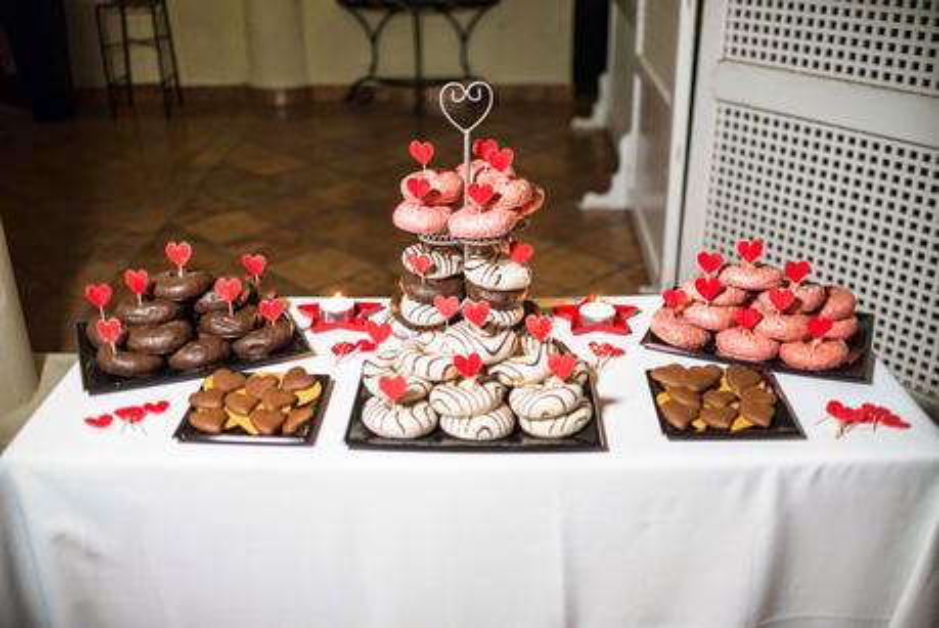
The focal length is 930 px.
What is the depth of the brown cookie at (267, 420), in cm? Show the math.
Opposite edges: (249, 418), (285, 418)
Real size ≈ 5.4 cm
Apparent size = 285 − 249 = 36 px
Distance from the camera = focal length × real size / apparent size = 930 × 5.4 / 36 = 139.5 cm
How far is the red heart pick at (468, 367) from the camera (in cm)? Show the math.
Opposite edges: (453, 364), (483, 364)
Real size ≈ 4.5 cm
Apparent size = 483 − 453 = 30 px
Distance from the camera = focal length × real size / apparent size = 930 × 4.5 / 30 = 139.5 cm
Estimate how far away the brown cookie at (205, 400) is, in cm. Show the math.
Opposite edges: (189, 399), (224, 398)
Real size ≈ 5.4 cm
Apparent size = √((224 − 189)² + (399 − 398)²) = 35 px
Distance from the camera = focal length × real size / apparent size = 930 × 5.4 / 35 = 143.5 cm
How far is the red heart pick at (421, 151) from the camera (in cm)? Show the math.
Opposite edges: (423, 140), (423, 168)
Real size ≈ 4.9 cm
Apparent size = 168 − 140 = 28 px
Distance from the camera = focal length × real size / apparent size = 930 × 4.9 / 28 = 162.8 cm
